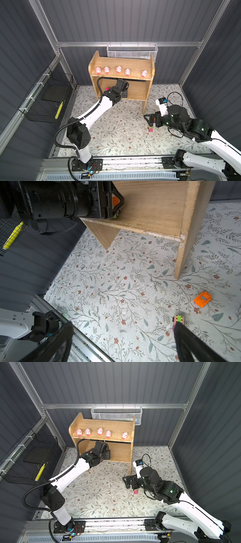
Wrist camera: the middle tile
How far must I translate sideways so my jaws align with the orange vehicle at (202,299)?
Estimate: 24.2 cm right.

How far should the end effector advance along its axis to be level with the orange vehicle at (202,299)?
Approximately 17.1 cm.

